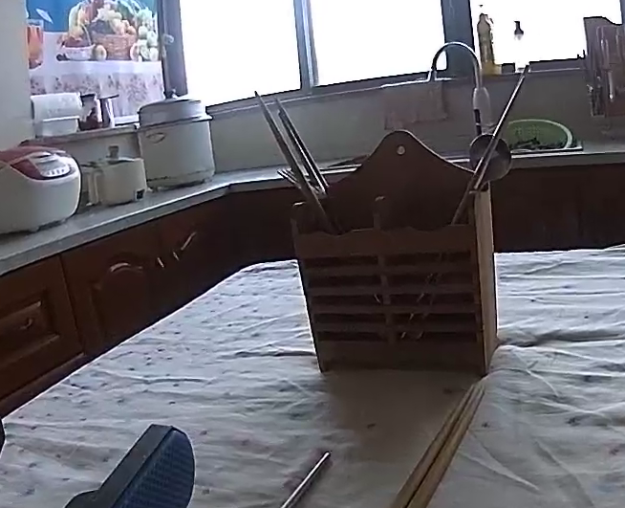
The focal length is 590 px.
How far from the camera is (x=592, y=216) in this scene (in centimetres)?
142.0

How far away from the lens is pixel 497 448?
0.324 m

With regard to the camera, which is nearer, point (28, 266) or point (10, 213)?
point (28, 266)

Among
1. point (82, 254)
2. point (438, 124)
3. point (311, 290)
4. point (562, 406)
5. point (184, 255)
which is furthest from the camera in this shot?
point (438, 124)

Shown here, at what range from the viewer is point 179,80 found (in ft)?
8.805

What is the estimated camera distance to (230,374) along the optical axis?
0.503m

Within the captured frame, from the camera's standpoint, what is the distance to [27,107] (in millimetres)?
1769

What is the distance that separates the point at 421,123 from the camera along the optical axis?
2.097 metres

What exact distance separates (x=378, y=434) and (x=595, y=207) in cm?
127.5

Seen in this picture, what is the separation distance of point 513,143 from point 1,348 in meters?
1.557

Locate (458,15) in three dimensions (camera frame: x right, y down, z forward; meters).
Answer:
(0.543, -0.944, 2.140)

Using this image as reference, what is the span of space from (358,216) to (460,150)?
64.27 inches

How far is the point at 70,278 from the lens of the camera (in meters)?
1.277

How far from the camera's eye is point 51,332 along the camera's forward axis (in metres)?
1.211

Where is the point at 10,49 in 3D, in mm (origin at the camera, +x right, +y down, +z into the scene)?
(-1033, -657, 1688)

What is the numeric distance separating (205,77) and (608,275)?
2413 mm

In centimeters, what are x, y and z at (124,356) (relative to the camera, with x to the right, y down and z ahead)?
(-19.9, 10.4, 58.9)

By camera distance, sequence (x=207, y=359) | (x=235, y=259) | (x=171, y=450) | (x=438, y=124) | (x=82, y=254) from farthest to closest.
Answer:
(x=438, y=124)
(x=235, y=259)
(x=82, y=254)
(x=207, y=359)
(x=171, y=450)

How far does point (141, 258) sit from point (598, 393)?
1315mm

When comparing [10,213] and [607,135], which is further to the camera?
[607,135]

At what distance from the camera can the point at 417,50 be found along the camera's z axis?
2.260 meters

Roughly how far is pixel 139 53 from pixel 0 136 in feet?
3.216

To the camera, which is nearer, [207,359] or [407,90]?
[207,359]
